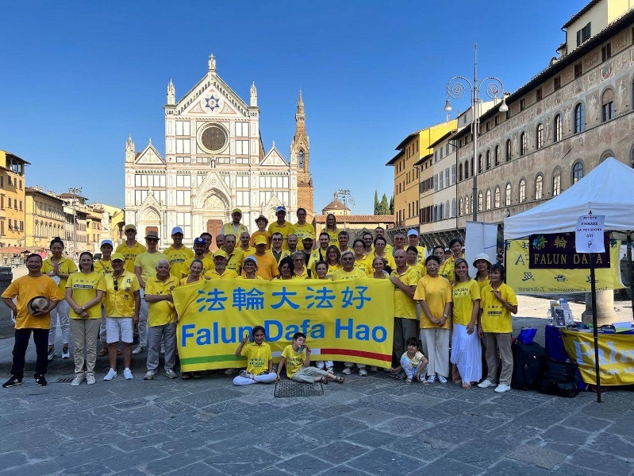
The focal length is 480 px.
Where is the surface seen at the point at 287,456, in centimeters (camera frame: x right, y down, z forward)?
(-26, 195, 426)

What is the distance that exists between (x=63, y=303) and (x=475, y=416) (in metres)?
6.67

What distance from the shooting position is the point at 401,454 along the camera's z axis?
168 inches

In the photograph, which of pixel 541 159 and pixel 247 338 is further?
pixel 541 159

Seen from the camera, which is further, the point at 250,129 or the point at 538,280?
the point at 250,129

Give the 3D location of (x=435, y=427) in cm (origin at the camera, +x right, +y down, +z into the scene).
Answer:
(122, 195, 491)

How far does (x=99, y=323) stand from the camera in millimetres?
7100

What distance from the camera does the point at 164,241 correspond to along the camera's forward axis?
6178 centimetres

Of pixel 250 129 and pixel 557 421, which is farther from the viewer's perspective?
pixel 250 129

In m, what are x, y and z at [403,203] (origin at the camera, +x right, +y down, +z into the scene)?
(11.36, -4.59, 62.62)

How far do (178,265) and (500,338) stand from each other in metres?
5.36

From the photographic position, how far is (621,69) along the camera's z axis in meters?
20.8

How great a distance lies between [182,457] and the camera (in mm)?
4285

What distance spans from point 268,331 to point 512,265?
8.63 metres

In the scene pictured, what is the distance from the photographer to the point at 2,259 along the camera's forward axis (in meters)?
50.9

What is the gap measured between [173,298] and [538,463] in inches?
203

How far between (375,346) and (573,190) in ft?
11.7

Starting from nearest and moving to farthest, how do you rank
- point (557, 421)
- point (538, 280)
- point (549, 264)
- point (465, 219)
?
point (557, 421), point (549, 264), point (538, 280), point (465, 219)

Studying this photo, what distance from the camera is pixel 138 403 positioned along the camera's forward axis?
19.4 ft

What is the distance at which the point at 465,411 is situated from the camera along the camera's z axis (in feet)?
17.7

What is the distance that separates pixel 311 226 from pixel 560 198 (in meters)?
4.73

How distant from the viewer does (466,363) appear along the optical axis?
646 centimetres

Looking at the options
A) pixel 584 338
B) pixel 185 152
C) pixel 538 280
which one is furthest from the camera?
pixel 185 152
